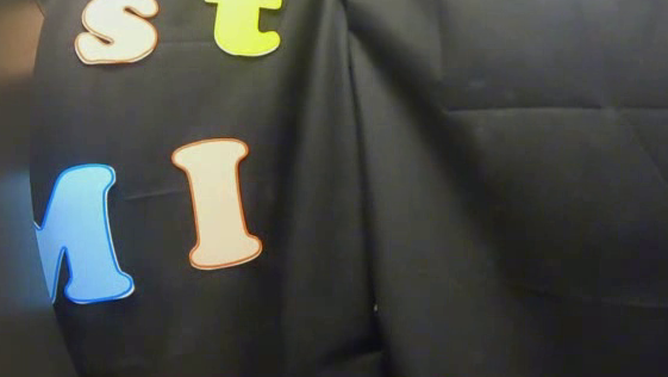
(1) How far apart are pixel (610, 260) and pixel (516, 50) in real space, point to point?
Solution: They're about 45.8 centimeters apart.
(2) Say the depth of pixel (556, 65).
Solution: 56.8 centimeters from the camera.
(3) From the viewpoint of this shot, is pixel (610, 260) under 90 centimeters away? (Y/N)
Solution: Y
